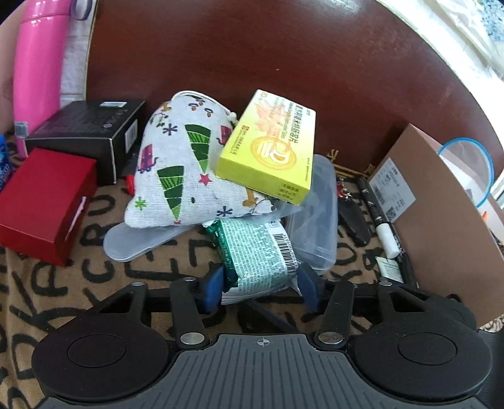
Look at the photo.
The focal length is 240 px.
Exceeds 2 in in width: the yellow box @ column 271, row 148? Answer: yes
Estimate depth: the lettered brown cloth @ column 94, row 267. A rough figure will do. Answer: 13 cm.
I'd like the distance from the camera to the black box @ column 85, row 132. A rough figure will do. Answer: The black box @ column 85, row 132 sits about 14 cm away.
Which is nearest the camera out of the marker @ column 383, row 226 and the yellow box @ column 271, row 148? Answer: The yellow box is nearer.
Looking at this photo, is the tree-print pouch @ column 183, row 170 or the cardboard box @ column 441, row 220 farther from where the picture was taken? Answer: Farther: the cardboard box
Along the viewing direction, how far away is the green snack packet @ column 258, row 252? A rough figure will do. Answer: I'd estimate 16 cm.
